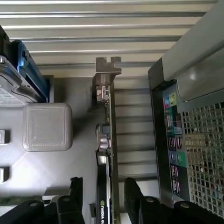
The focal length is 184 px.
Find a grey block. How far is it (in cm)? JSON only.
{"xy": [47, 127], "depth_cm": 10.6}
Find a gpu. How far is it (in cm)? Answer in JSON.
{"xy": [106, 154], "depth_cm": 17.4}
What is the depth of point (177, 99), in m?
0.210
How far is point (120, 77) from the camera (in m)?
0.266
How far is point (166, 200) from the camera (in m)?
0.229
